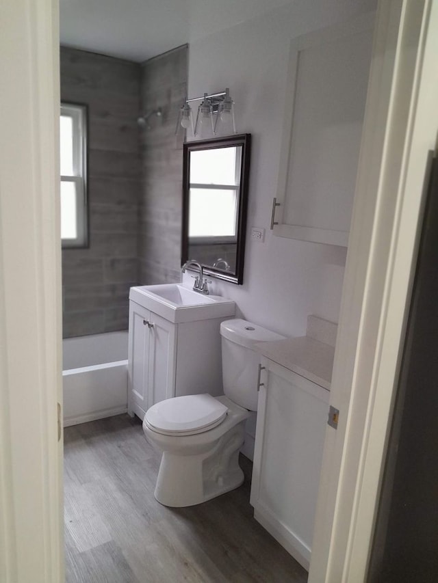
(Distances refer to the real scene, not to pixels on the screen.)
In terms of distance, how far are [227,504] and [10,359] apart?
5.98 feet

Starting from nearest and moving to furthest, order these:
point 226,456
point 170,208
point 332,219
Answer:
point 332,219 → point 226,456 → point 170,208

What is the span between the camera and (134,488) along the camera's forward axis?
7.60ft

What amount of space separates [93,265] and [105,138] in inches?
40.7

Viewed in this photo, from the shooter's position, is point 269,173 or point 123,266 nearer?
point 269,173

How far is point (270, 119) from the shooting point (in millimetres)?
2332

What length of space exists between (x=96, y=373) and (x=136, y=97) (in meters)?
2.25

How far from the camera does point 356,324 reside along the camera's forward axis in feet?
3.80

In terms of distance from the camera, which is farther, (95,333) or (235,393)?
(95,333)

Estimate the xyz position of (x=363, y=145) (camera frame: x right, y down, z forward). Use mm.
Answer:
(362, -367, 1111)

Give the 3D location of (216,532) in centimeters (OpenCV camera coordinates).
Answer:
(-1, 112, 205)

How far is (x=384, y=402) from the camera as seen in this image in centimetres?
122

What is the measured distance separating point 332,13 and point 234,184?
0.98 m

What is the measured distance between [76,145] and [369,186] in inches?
117

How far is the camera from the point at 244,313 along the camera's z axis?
2.66 meters

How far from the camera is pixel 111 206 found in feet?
12.1

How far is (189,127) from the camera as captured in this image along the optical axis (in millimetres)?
2900

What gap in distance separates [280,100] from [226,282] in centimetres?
109

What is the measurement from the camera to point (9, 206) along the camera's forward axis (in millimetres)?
702

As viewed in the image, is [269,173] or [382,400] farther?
[269,173]

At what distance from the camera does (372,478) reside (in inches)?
50.3

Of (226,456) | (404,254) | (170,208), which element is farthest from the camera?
(170,208)

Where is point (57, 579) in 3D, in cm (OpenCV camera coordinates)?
(-33, 59, 91)
